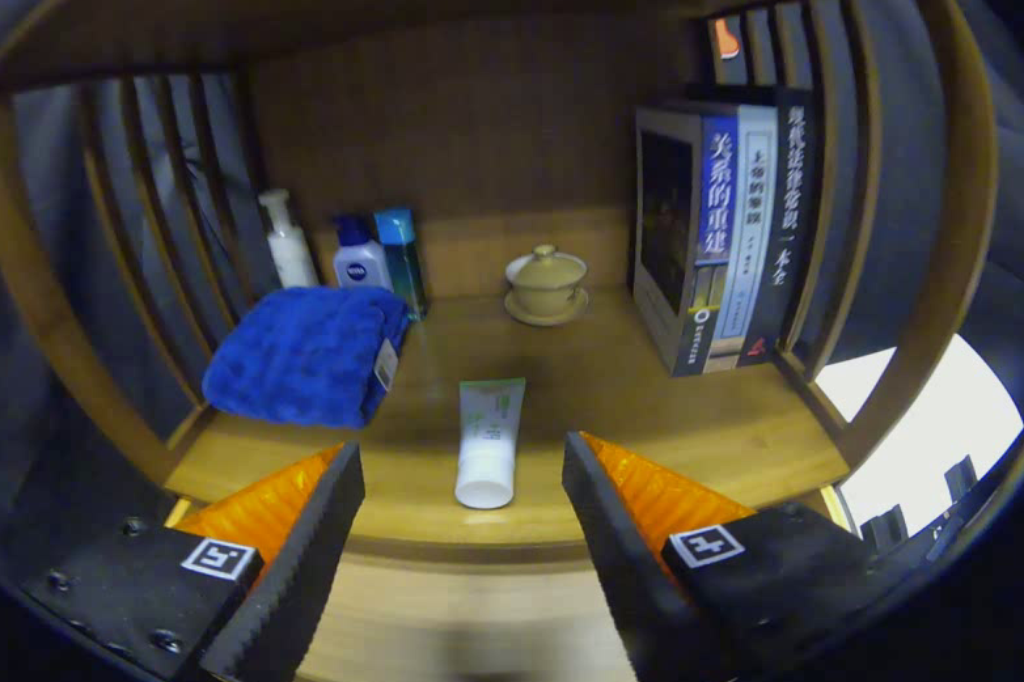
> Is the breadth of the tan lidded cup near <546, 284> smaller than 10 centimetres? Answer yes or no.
yes
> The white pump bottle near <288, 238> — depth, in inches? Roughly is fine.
19
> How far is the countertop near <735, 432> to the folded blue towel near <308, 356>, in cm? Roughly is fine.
36
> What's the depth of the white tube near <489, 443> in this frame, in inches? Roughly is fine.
11
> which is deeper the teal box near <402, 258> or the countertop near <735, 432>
teal box
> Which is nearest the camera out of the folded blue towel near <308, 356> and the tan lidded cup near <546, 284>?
folded blue towel
